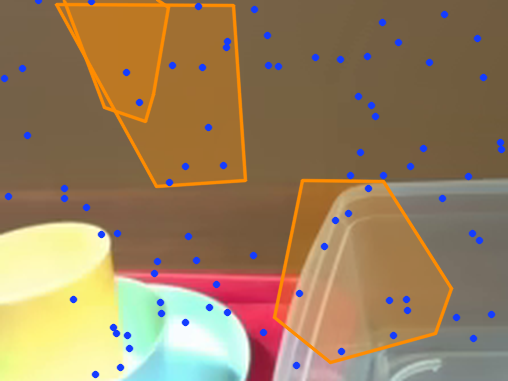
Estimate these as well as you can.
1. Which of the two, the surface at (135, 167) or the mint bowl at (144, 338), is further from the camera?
The surface at (135, 167)
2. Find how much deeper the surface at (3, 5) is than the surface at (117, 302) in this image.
277 mm
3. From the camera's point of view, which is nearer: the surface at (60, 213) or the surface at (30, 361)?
The surface at (30, 361)
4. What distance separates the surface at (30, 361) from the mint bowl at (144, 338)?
56 mm
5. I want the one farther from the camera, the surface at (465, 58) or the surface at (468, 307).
The surface at (465, 58)
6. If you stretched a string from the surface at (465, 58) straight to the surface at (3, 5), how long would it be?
381 mm
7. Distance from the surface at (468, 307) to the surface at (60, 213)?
388 mm
